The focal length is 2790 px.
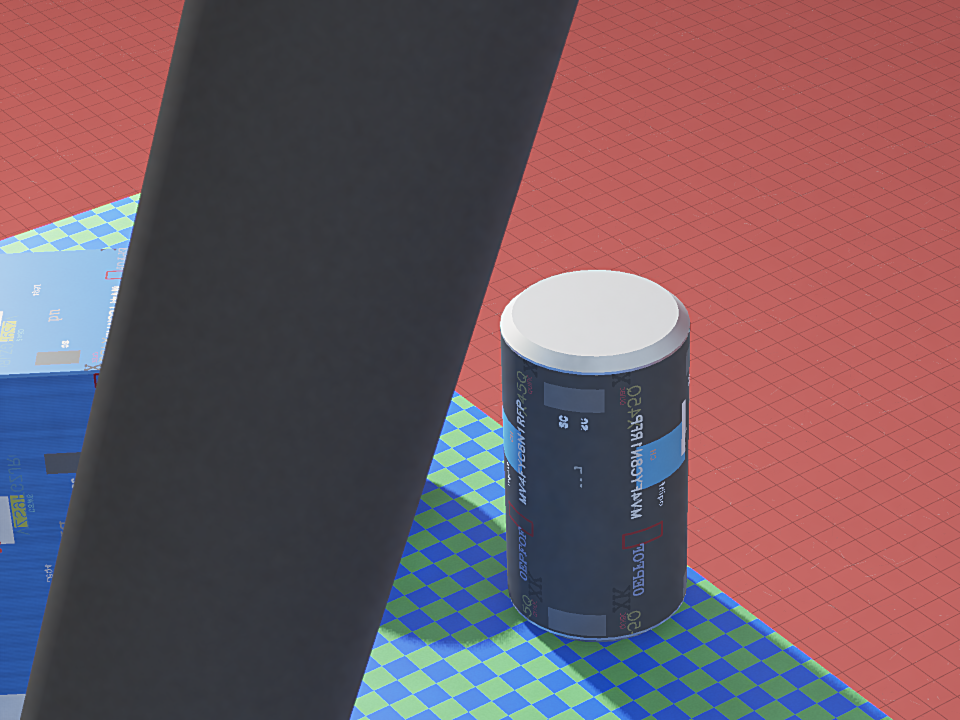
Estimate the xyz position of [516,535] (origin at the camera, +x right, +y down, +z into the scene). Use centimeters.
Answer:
(1.3, 6.3, 100.1)

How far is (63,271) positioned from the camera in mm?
839

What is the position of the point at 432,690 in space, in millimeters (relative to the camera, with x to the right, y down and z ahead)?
(-17, 117, 989)

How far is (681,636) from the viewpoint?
3.316 feet

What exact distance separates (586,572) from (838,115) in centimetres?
200.4

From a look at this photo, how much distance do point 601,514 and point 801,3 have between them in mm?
2267

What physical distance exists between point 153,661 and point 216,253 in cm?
9.1

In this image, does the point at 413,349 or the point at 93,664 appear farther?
the point at 93,664

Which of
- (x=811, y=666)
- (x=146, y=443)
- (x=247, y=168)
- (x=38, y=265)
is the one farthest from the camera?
(x=811, y=666)

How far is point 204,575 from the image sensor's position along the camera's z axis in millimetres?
513

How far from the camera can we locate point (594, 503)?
97.2 cm

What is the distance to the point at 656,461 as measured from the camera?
97.1cm

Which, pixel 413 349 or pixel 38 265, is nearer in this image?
pixel 413 349

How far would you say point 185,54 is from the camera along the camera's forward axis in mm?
476

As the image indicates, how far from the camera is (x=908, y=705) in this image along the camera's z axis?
2111 millimetres

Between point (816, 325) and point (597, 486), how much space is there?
5.366 feet

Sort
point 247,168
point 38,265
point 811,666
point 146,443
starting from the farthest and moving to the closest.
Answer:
point 811,666, point 38,265, point 146,443, point 247,168

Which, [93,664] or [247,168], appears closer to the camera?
[247,168]

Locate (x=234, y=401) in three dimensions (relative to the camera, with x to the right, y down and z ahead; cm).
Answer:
(-4.3, 0.7, 49.2)

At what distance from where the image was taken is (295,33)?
1.486 feet

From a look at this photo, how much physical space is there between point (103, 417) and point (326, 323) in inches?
2.35

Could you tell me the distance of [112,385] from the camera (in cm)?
51.4

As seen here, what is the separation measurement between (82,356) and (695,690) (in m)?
0.291
